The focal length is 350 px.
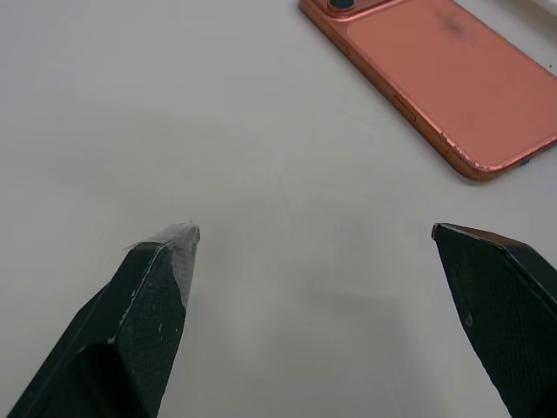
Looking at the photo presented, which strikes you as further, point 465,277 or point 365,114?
point 365,114

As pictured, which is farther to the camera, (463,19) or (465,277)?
(463,19)

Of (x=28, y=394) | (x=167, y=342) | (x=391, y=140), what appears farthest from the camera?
(x=391, y=140)

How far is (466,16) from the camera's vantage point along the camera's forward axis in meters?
0.203

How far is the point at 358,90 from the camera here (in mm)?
183

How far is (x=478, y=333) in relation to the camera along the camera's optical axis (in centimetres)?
7.8

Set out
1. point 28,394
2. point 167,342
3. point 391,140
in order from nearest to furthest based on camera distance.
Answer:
point 28,394 < point 167,342 < point 391,140

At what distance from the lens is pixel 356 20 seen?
20.0cm

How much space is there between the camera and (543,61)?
0.190m

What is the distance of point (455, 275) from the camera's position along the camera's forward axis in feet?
0.291

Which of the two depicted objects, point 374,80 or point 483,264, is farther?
point 374,80

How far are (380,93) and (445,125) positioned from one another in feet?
0.126

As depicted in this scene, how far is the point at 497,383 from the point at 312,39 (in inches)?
7.70

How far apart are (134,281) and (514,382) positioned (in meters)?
0.076

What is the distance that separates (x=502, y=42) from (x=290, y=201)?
160 mm

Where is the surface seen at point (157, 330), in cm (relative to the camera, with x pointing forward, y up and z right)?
(6.9, -2.4, -2.4)

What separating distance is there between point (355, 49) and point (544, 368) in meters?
0.173

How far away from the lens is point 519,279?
64mm

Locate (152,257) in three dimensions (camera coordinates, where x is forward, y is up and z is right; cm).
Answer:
(7.1, -0.9, -2.6)

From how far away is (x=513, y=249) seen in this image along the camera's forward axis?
70 mm

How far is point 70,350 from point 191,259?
0.138 feet

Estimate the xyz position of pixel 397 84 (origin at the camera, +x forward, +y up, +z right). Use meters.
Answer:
(0.176, 0.066, 0.061)

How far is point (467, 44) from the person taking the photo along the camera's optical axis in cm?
19.1
